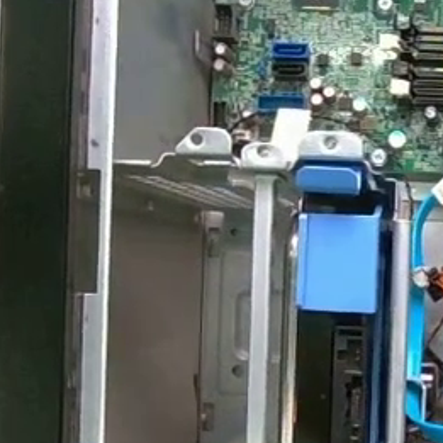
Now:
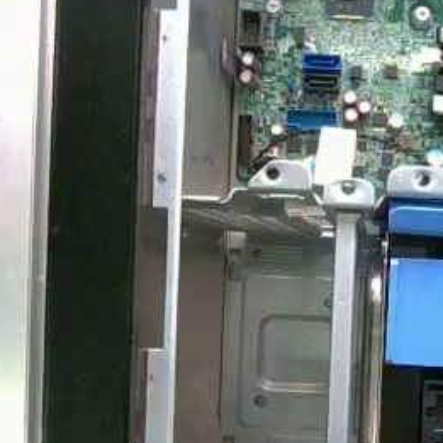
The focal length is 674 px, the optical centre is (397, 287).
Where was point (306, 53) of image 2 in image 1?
[276, 42]
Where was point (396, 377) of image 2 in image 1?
[308, 323]
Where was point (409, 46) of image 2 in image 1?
[373, 34]
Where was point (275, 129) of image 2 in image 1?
[246, 114]
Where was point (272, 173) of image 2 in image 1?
[196, 139]
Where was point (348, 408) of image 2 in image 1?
[268, 351]
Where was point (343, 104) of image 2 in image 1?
[310, 89]
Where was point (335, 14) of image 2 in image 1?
[303, 5]
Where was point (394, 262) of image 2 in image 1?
[303, 216]
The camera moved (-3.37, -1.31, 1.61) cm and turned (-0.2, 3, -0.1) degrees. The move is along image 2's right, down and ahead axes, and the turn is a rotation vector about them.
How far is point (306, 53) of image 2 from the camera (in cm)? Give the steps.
Same point in image 1: (276, 42)
Lens distortion: small
Without the rotation = (276, 42) rotated by (0.2, -3, 0.1) degrees = (239, 36)
Parallax in x = 239 − 306 = -67 px
Pixels from centre = 239 − 397 = -158 px
Depth = (focal length × move right − pixels from centre × move ahead) / parallax = (674 × (-3.37) − (-158) × 1.61) / (-67) = (-2271.38 − (-254.38)) / (-67) = -2017 / (-67) = 30.1 cm
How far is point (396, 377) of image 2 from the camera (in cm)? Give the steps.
Same point in image 1: (308, 323)
Lens distortion: small
Without the rotation = (308, 323) rotated by (0.2, -3, 0.1) degrees = (272, 321)
Parallax in x = 272 − 396 = -124 px
Pixels from centre = 272 − 397 = -125 px
Depth = (focal length × move right − pixels from centre × move ahead) / parallax = (674 × (-3.37) − (-125) × 1.61) / (-124) = (-2271.38 − (-201.25)) / (-124) = -2070.13 / (-124) = 16.7 cm
